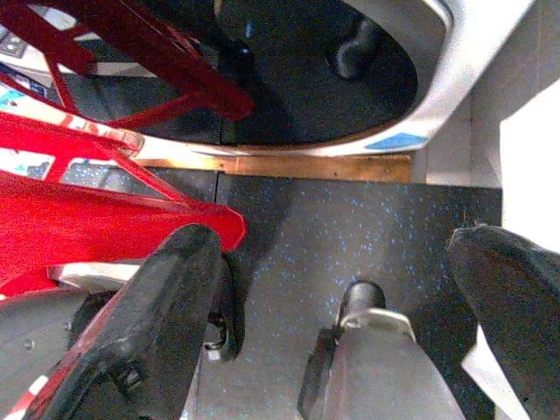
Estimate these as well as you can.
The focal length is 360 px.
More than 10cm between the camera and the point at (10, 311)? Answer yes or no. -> yes
